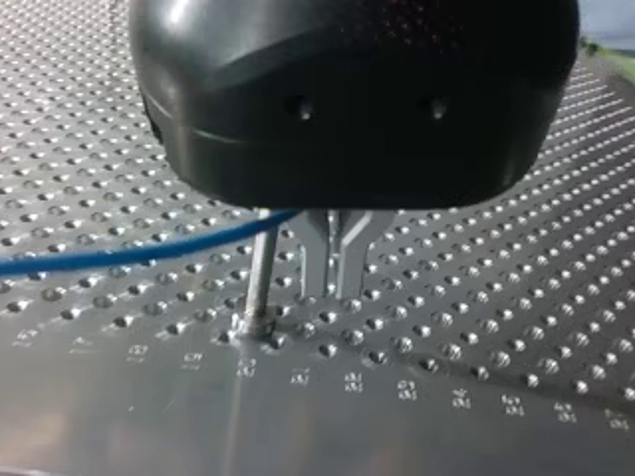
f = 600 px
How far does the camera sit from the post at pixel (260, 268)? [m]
0.221 m
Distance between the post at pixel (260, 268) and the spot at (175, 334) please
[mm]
44 mm
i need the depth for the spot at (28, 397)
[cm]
19.0 cm
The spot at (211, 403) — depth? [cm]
20.1 cm
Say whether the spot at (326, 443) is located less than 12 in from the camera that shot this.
yes
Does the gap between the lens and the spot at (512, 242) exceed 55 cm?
no
